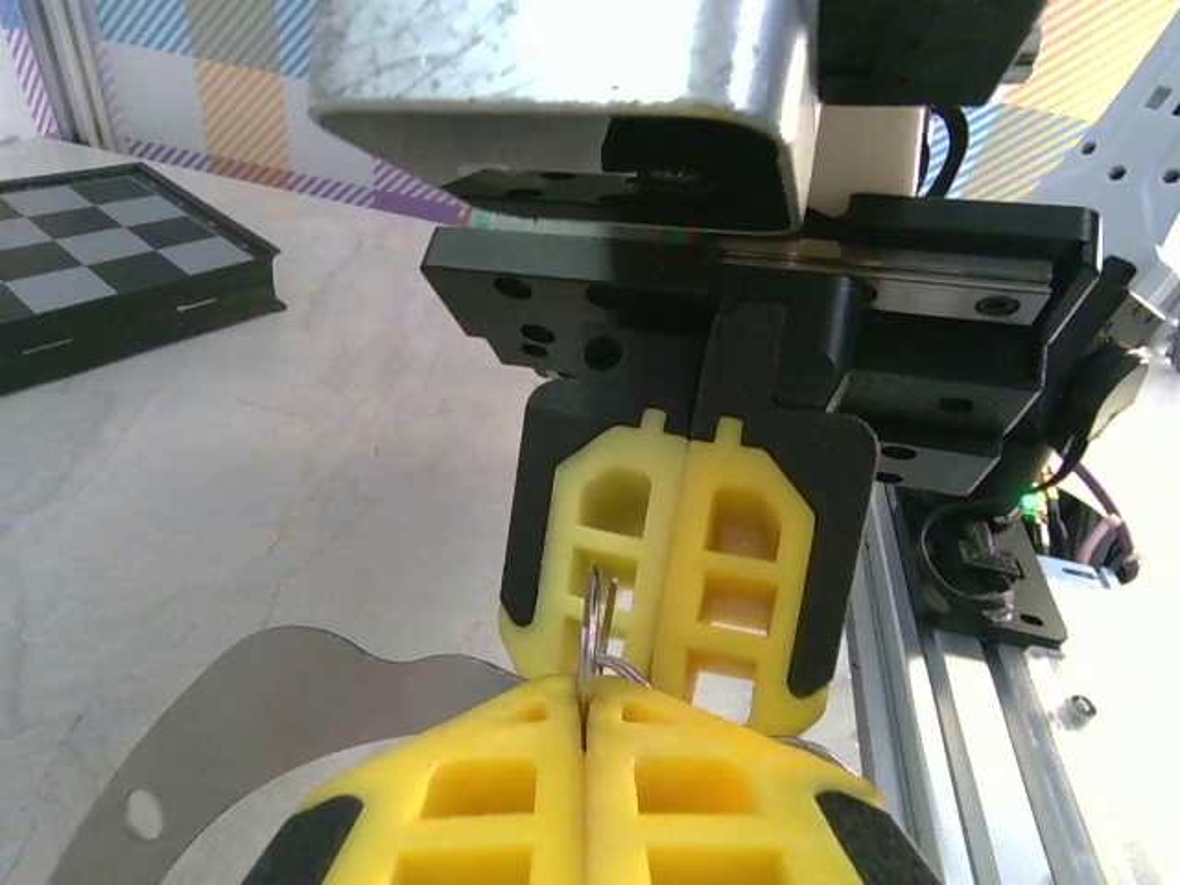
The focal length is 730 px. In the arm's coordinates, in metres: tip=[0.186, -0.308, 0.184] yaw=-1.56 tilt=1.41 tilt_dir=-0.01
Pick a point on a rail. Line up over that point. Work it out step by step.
Rail: at (996, 738)
Where the gripper would land: (585, 718)
Offset right in the image ≈ 0.193 m
Offset up in the image ≈ 0.115 m (measured in the arm's xy plane; from this camera angle, the point appears below the landing spot)
Image right, in the arm's axes = (cos(yaw), sin(yaw)) = (cos(-1.56), sin(-1.56)) = (0.011, -1.000)
Image up, in the arm's axes = (-sin(yaw), cos(yaw)) = (1.000, 0.011)
Move = offset right * image right + offset up * image up = 0.193 * (0.011, -1.000) + 0.115 * (1.000, 0.011) = (0.117, -0.192) m
Target = tip + move = (0.186, -0.308) + (0.117, -0.192) = (0.303, -0.500) m
Length of the move = sqrt(0.117^2 + (-0.192)^2) = 0.225 m
Lined up to begin with (within 0.02 m)? 0.225 >= 0.02, so no
